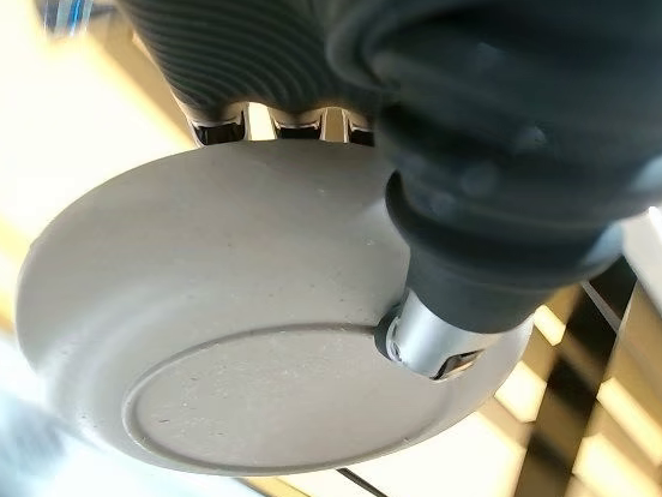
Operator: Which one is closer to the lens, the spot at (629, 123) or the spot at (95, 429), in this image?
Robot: The spot at (629, 123)
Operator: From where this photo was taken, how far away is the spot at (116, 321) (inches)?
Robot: 4 inches
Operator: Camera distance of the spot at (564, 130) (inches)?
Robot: 2 inches
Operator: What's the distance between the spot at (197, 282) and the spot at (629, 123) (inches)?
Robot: 4 inches
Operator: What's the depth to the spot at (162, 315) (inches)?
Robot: 4 inches
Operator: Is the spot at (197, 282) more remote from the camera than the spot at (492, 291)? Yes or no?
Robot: Yes
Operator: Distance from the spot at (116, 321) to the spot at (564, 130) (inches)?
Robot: 4 inches
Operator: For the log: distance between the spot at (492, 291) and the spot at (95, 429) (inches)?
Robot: 6 inches
